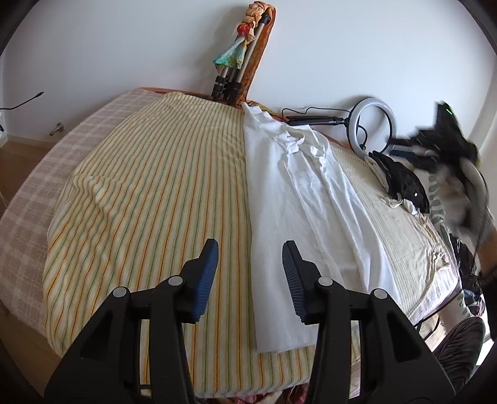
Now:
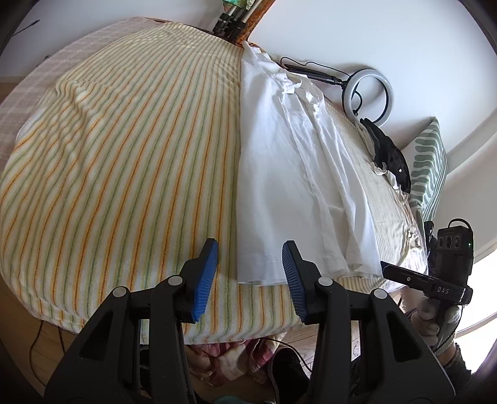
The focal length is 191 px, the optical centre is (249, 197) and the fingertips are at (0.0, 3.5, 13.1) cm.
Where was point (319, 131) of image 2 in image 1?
[328, 187]
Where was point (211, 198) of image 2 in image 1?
[229, 287]
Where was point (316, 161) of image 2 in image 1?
[326, 222]
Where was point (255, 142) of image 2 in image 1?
[264, 224]
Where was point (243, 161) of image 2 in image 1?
[255, 247]
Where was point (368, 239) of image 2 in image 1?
[385, 285]
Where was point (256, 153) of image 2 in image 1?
[266, 236]
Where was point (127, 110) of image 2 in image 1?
[145, 209]
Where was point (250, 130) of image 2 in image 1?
[259, 211]
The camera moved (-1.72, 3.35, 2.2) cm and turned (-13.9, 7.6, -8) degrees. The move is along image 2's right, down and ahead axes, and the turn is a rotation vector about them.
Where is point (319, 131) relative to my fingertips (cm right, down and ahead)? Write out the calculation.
Same point in image 1: (328, 187)
Lens distortion: too large to triangulate
Depth by eye ≈ 29.4 cm
Right of the camera ≈ 11.9 cm
Down from the camera ≈ -11.1 cm
Offset = (right, down, depth) - fingertips = (11.9, -11.1, 29.4) - (0.0, 3.5, 13.1) = (11.9, -14.6, 16.3) cm
Would the fingertips close on that exact spot? no
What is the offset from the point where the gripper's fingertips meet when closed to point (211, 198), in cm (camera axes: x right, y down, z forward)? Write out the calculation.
Same point in image 1: (229, 287)
Lens distortion: too large to triangulate
Depth by eye ≈ 13.6 cm
Right of the camera = (x - centre x) * depth / focal length = (211 - 249) * 13.6 / 191 = -2.7 cm
Down from the camera = (y - centre y) * depth / focal length = (198 - 197) * 13.6 / 191 = 0.1 cm
Offset = (right, down, depth) - fingertips = (-2.7, 0.1, 13.6) - (0.0, 3.5, 13.1) = (-2.7, -3.4, 0.5) cm
Would the fingertips close on that exact spot? no
